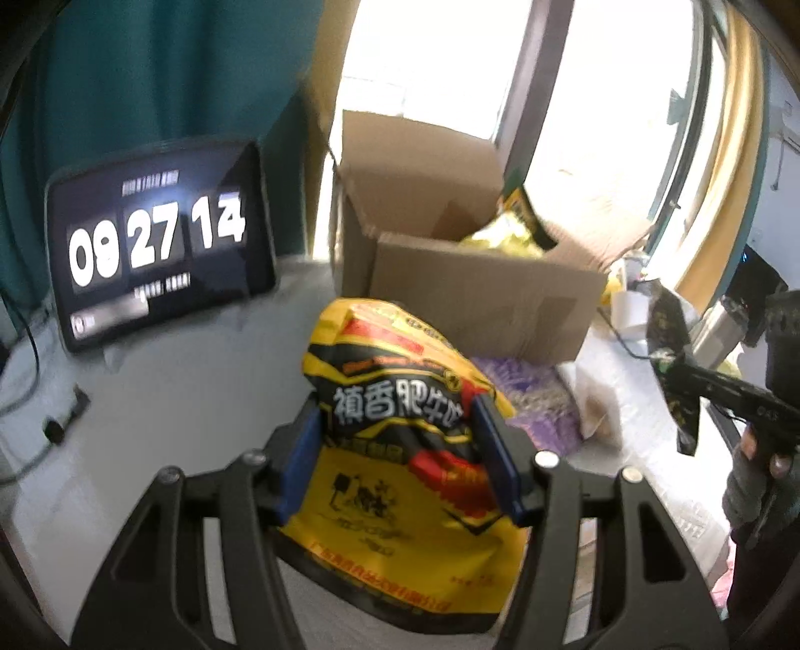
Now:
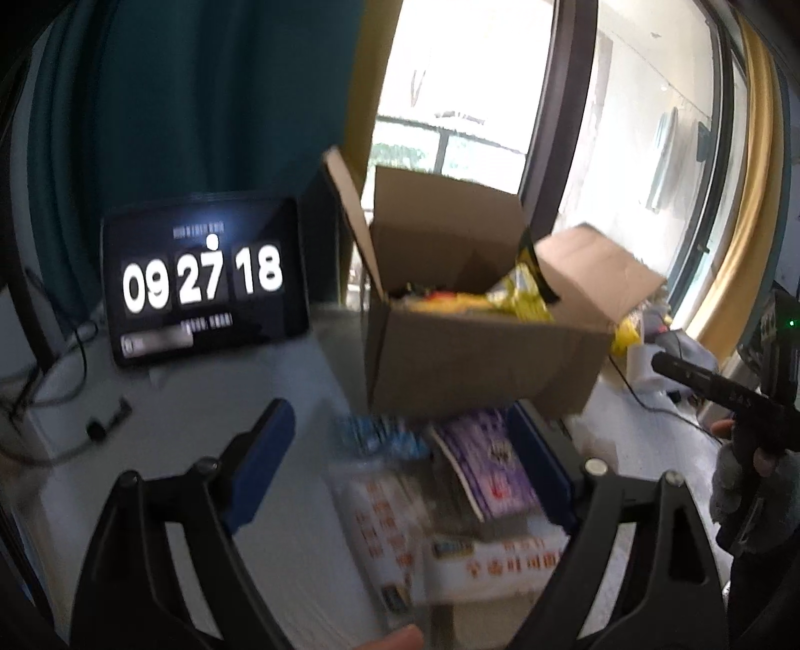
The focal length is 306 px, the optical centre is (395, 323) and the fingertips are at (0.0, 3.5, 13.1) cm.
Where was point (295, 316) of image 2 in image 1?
[259, 271]
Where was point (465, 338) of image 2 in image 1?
[460, 273]
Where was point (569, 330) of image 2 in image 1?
[566, 270]
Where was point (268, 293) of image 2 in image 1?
[229, 247]
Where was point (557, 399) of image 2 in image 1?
[553, 345]
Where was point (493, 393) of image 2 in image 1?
[491, 336]
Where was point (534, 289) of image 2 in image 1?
[523, 232]
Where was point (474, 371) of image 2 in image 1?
[471, 311]
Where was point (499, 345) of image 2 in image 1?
[496, 282]
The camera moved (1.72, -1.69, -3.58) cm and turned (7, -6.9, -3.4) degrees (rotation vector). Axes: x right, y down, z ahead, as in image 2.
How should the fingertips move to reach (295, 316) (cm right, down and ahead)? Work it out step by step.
In image 1: (259, 271)
Lens distortion: too large to triangulate
Estimated depth ≈ 35.0 cm
Right of the camera ≈ -11.9 cm
Down from the camera ≈ -0.8 cm
From the fingertips = (right, down, depth) - fingertips = (-11.9, -0.8, 35.0) - (0.0, 3.5, 13.1) = (-11.9, -4.3, 21.9) cm
Between the fingers? no
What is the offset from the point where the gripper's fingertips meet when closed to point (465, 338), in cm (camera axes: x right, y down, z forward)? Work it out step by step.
In image 1: (460, 273)
Lens distortion: small
Without the rotation = (460, 273) rotated by (-7, 6.9, 3.4) degrees = (501, 315)
Parallax in x = 501 - 465 = 36 px
Pixels from centre = 501 - 395 = 106 px
Depth = (focal length · move right - pixels from centre · move ahead) / parallax = (306 · 1.72 - 106 · (-3.58)) / 36 = (526.32 - (-379.48)) / 36 = 905.8 / 36 = 25.2 cm
Right of the camera ≈ 5.9 cm
Down from the camera ≈ 1.3 cm
From the fingertips = (right, down, depth) - fingertips = (5.9, 1.3, 25.2) - (0.0, 3.5, 13.1) = (5.9, -2.2, 12.1) cm
Between the fingers? no
